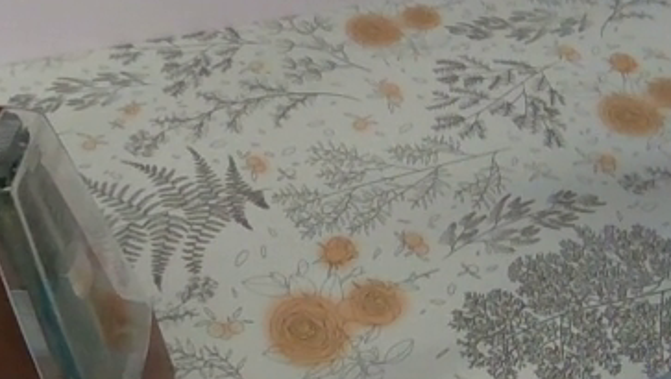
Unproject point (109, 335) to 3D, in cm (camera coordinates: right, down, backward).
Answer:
(-8.7, 5.6, -29.7)

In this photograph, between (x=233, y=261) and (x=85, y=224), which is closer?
(x=85, y=224)

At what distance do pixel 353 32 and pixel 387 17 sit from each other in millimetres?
32

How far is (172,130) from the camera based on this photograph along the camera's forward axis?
51.6cm

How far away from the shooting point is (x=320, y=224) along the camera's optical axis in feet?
1.57

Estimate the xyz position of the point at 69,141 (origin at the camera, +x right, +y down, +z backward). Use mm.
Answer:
(-172, -32, -498)

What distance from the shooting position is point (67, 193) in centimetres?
26.3

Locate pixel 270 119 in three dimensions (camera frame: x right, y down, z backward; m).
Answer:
(-0.045, -0.046, -0.534)

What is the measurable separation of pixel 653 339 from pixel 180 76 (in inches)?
12.95

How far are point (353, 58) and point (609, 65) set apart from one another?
0.18 meters

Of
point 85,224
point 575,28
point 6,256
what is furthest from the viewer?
point 575,28

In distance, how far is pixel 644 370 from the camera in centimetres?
44.1

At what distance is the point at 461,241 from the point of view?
483 millimetres

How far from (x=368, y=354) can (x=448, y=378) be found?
0.134 ft

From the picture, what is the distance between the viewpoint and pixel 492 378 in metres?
0.42

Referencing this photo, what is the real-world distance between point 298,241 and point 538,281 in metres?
0.13

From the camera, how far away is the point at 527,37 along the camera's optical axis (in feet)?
2.04

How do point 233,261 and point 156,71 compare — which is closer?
point 233,261

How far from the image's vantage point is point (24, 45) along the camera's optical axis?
538mm

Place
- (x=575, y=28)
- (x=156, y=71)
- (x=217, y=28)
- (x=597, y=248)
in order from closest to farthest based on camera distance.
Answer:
(x=597, y=248) < (x=156, y=71) < (x=217, y=28) < (x=575, y=28)

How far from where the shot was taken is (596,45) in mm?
625

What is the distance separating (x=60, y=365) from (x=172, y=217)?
209 millimetres

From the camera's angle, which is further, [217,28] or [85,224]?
[217,28]
